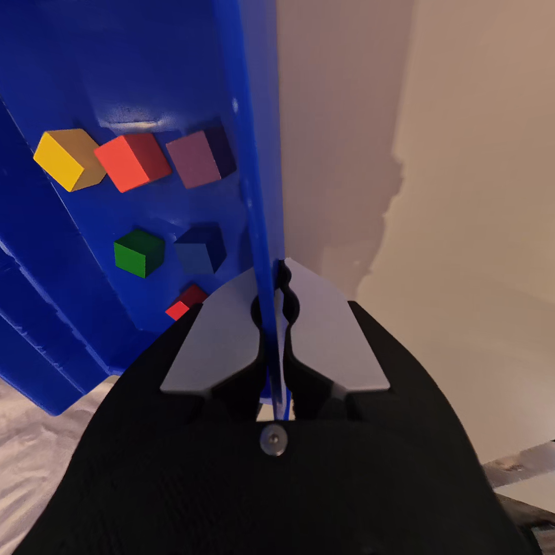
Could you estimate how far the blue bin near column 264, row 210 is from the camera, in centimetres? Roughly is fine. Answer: About 7 centimetres
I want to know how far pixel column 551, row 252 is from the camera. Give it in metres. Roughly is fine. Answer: About 0.14 metres
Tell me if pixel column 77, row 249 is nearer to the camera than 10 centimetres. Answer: Nope
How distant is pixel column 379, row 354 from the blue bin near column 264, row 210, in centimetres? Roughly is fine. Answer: About 6 centimetres
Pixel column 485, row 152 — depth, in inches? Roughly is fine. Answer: About 5 inches
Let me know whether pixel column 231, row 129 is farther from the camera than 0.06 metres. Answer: Yep
